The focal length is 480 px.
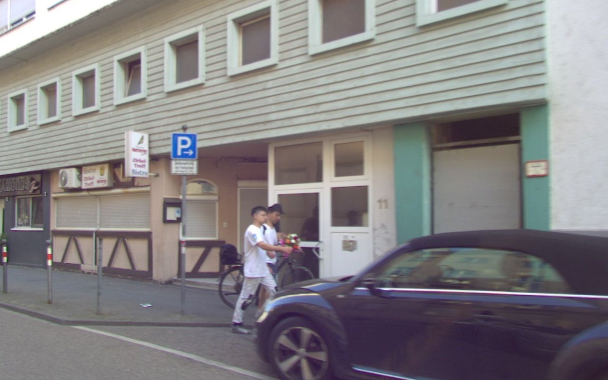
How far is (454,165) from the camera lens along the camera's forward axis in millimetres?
7399

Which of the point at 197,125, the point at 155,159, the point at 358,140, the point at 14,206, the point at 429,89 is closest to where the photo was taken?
the point at 429,89

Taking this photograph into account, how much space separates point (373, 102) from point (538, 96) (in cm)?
227

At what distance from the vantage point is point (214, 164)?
11.3 metres

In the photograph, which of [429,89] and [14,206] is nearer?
[429,89]

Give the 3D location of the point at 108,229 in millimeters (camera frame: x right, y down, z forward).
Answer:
(-5117, 1009, 11984)

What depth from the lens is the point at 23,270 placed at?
45.2 ft

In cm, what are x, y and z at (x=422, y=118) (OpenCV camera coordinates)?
(176, -104, 737)

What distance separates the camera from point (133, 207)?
37.7ft

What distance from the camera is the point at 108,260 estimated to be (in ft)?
38.9

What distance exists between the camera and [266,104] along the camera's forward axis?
875 cm

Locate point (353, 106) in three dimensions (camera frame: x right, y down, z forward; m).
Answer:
(0.78, -1.30, 7.79)

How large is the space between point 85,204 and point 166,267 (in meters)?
3.77

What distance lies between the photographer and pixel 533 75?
6.40 m

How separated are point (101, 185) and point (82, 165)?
3.02 feet

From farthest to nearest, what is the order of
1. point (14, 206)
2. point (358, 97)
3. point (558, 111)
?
point (14, 206)
point (358, 97)
point (558, 111)

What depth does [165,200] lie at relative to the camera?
10.6 meters

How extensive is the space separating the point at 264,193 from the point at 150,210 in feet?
9.03

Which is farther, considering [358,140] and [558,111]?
[358,140]

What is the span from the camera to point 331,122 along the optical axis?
8010mm

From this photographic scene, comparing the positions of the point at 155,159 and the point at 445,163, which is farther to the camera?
the point at 155,159

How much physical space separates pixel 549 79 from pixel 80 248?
37.7ft

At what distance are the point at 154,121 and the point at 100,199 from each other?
3191 millimetres
